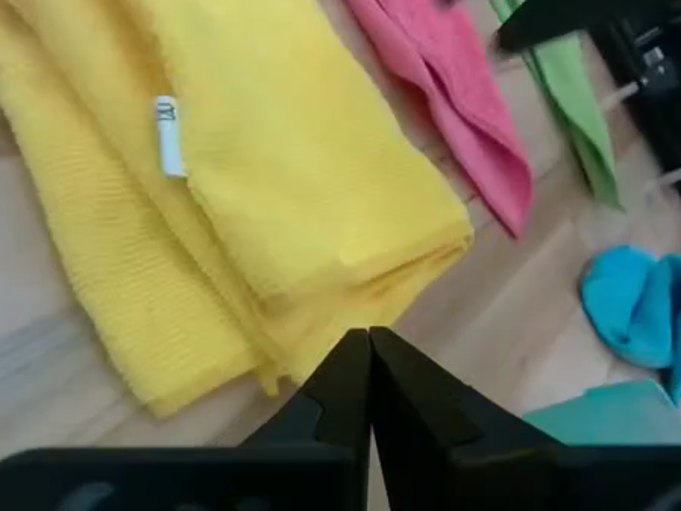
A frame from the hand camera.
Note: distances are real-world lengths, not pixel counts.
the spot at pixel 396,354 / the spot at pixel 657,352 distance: 31.8 cm
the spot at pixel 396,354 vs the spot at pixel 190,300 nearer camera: the spot at pixel 396,354
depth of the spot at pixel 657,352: 33.2 cm
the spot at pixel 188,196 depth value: 12.7 cm
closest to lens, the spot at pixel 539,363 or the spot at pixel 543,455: the spot at pixel 543,455
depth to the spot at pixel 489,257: 26.7 cm
